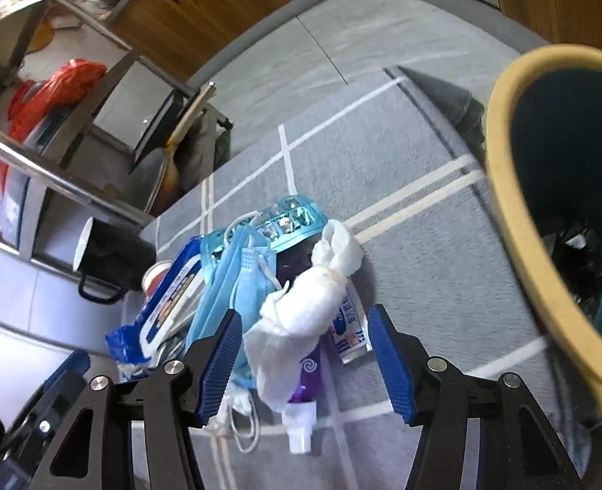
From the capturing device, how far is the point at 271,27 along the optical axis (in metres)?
1.134

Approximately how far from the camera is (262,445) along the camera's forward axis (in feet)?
0.552

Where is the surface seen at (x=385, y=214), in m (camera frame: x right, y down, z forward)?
(0.059, -0.021, 0.182)

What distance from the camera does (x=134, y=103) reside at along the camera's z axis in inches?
35.70

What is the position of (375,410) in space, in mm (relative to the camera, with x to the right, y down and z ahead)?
(45, 100, 138)

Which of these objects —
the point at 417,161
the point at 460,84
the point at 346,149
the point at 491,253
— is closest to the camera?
the point at 491,253

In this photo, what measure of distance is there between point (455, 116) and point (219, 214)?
30.5cm

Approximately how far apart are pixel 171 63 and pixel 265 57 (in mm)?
660

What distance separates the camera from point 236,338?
0.359 feet

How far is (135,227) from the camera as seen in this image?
0.416 m

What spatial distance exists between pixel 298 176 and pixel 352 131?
6.6 cm

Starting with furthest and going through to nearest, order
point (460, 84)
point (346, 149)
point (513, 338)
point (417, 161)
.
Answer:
point (460, 84) → point (346, 149) → point (417, 161) → point (513, 338)

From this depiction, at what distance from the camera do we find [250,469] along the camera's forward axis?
164mm

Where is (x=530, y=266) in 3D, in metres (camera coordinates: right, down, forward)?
(0.105, 0.010, 0.090)

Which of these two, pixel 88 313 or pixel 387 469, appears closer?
pixel 387 469

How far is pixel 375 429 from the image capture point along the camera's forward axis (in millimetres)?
133

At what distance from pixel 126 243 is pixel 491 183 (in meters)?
0.407

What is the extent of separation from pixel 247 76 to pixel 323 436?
127.6 cm

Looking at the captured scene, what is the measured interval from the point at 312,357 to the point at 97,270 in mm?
313

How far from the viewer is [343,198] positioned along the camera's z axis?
0.683 ft

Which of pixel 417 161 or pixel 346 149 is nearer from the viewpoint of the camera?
pixel 417 161

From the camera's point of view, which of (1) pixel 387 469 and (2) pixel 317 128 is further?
(2) pixel 317 128

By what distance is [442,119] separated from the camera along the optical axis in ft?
0.584
